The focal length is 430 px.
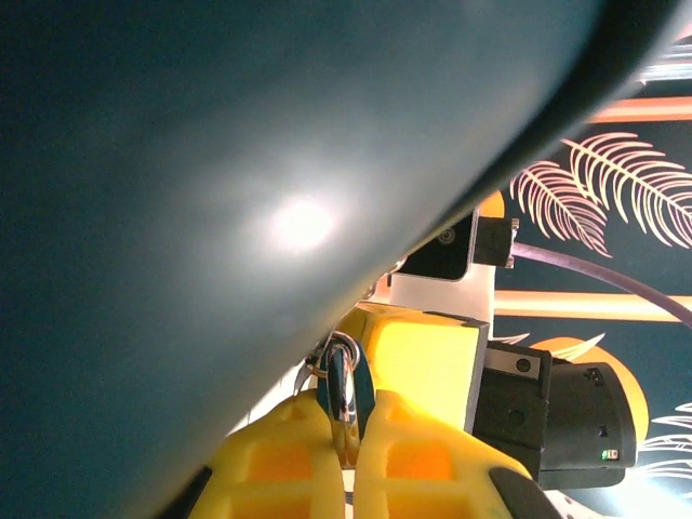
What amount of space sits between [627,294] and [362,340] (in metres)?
0.76

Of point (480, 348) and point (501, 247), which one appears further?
point (501, 247)

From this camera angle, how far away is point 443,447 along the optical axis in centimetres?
7.0

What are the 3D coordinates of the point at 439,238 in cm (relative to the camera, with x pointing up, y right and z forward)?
(1.1, 4.5, 20.2)

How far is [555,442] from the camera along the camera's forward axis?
21.9 cm

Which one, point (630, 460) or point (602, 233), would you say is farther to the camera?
point (602, 233)

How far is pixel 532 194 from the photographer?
2.492ft

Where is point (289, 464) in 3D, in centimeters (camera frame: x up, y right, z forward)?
(-3.3, -0.9, 7.0)

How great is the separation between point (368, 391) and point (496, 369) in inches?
4.62

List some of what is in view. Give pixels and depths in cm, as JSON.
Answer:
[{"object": "padlock", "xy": [342, 372], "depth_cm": 8.3}]

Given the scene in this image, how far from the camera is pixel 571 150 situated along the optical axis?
761 mm

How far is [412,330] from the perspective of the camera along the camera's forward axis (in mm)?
119

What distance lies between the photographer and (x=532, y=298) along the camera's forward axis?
2.394ft

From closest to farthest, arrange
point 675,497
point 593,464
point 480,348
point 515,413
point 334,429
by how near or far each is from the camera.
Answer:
point 334,429 → point 480,348 → point 515,413 → point 593,464 → point 675,497

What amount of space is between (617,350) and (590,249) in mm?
173

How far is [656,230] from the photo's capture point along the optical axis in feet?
2.35

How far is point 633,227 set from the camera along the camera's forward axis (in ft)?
2.37

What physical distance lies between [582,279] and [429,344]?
28.01 inches
